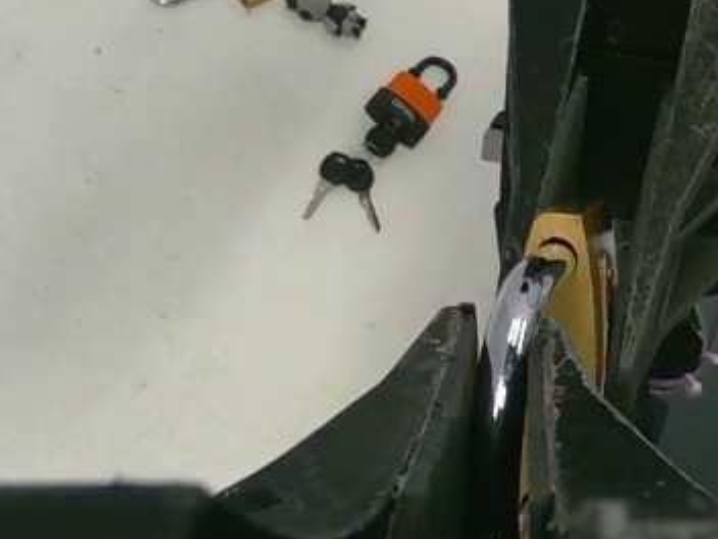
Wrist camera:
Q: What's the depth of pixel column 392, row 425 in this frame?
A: Looks like 96 mm.
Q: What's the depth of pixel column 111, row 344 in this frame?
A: Looks like 556 mm.
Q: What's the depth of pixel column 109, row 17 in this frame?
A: Looks like 618 mm.
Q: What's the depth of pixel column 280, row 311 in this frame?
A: Looks like 591 mm.
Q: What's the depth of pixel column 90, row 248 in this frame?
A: Looks like 569 mm.
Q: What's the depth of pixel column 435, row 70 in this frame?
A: Looks like 685 mm.
